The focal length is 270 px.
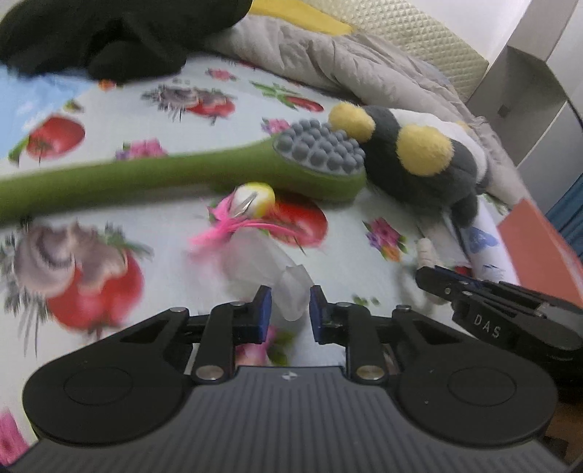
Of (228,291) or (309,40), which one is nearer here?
(228,291)

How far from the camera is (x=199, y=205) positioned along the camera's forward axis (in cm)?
21.0

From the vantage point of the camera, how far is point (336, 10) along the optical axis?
1308 mm

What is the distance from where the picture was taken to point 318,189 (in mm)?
249

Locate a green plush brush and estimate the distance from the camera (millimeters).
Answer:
(182, 175), 193 millimeters

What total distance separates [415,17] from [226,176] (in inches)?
75.24

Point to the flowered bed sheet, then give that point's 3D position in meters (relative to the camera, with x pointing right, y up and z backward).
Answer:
(346, 262), at (0.048, -0.028, -0.233)

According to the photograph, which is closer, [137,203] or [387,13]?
[137,203]

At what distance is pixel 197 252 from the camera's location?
181mm

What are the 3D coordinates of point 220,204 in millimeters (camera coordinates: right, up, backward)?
(-56, 20, -212)

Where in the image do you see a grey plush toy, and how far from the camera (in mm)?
[419, 167], 239 mm

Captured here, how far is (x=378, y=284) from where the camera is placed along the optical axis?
23.0 cm

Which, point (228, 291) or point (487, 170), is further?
point (487, 170)

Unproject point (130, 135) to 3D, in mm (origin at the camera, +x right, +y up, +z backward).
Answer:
(-162, 96, -229)

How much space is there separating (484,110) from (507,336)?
89.52 inches

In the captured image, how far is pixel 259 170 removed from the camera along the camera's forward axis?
0.742ft

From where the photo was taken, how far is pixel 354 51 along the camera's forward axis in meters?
0.760

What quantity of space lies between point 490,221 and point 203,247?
0.386 m

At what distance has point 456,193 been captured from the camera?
0.264 metres

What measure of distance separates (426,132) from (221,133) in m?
0.213
